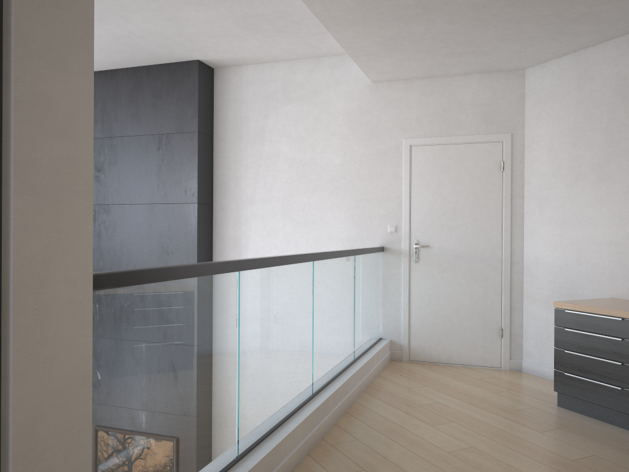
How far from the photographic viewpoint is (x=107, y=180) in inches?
235

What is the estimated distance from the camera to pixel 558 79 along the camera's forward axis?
4553 millimetres

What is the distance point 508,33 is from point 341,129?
1.89 m

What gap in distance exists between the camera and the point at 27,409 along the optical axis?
4.09 feet

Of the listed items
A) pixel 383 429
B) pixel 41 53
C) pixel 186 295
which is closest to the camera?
pixel 41 53

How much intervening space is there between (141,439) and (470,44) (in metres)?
3.72

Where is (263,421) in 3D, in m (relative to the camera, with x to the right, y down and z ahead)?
(-0.25, 0.92, 2.70)

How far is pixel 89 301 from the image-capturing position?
1430 millimetres

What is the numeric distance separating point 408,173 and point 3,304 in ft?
14.3

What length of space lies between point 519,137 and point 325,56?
6.71 feet

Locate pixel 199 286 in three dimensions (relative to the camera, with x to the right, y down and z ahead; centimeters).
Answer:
(-45, 19, 212)

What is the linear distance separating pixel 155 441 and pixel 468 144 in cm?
404

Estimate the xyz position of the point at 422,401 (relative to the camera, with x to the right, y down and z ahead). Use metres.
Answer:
(0.79, 1.21, 3.97)

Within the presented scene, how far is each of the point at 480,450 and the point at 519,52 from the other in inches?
122

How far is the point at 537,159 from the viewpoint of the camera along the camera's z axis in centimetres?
474

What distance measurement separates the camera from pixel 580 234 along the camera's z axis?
4352 millimetres

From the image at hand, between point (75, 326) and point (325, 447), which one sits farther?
point (325, 447)

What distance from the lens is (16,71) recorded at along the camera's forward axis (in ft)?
3.96

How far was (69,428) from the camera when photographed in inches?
53.7

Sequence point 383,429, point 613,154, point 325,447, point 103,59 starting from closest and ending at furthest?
point 325,447 → point 383,429 → point 613,154 → point 103,59

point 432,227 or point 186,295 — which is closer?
point 186,295

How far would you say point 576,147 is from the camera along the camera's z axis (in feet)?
14.4

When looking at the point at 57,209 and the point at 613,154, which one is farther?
the point at 613,154
